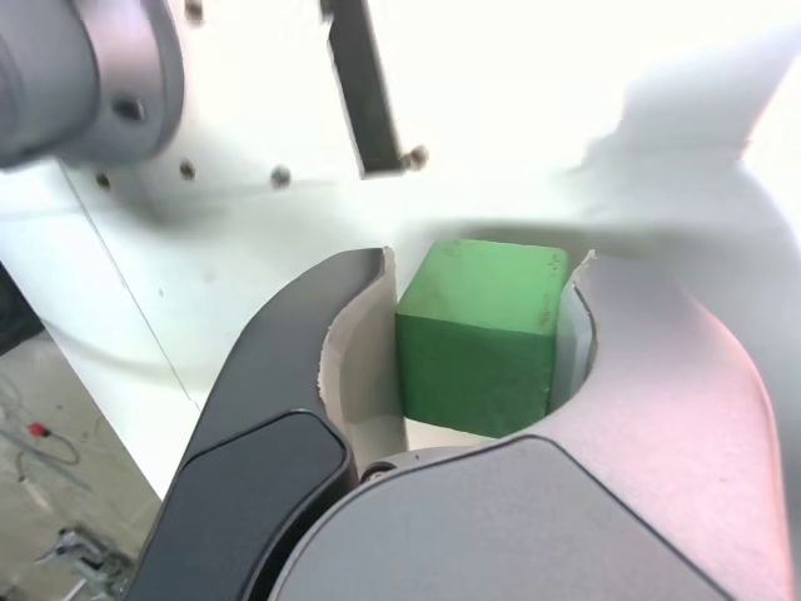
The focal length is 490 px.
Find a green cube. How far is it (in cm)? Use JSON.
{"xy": [479, 303], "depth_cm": 12.0}
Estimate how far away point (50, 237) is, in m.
0.293
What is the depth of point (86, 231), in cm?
27.9
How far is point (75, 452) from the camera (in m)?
2.167
